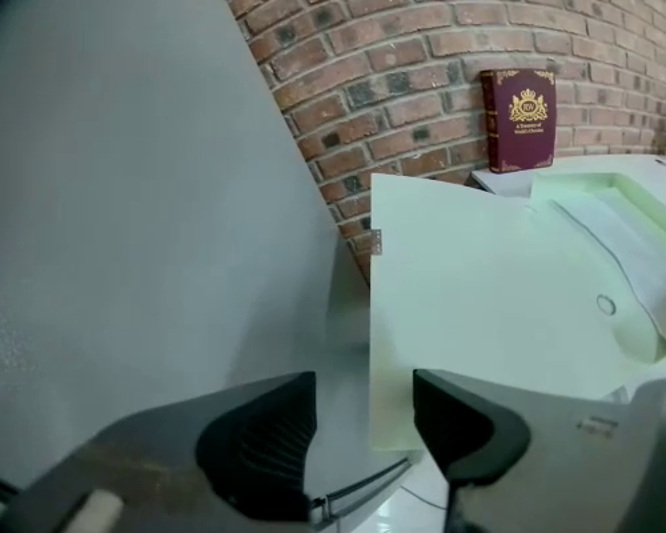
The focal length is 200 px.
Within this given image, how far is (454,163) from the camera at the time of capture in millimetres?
375

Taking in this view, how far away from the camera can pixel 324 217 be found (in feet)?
1.306

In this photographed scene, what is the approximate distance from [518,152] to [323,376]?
1.850 ft

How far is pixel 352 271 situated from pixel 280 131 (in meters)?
0.346

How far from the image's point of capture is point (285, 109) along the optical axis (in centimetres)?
35.7

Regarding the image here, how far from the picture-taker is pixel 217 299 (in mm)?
147

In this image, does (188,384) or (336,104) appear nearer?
(188,384)

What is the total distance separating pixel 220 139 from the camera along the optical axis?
172 millimetres

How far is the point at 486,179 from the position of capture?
1.095 ft

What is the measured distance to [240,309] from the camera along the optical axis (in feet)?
0.544

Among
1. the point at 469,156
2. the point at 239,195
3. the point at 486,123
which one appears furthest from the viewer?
the point at 469,156

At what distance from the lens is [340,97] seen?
12.96 inches

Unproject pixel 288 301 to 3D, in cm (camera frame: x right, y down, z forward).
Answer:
(-5.3, 4.2, 23.6)

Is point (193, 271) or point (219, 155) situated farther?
point (219, 155)

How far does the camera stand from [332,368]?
297 mm

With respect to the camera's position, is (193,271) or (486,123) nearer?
(193,271)

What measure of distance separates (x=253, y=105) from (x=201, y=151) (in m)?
0.148

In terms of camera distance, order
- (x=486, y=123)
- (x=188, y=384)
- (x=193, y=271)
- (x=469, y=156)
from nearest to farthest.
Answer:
(x=188, y=384) < (x=193, y=271) < (x=486, y=123) < (x=469, y=156)

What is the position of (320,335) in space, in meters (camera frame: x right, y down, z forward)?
(-0.020, 0.102, 0.292)

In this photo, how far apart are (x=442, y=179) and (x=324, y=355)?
0.449 meters

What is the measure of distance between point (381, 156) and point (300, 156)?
0.178m

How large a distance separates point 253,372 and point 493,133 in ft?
1.790

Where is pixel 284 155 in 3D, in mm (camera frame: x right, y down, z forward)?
(-80, -175, 295)
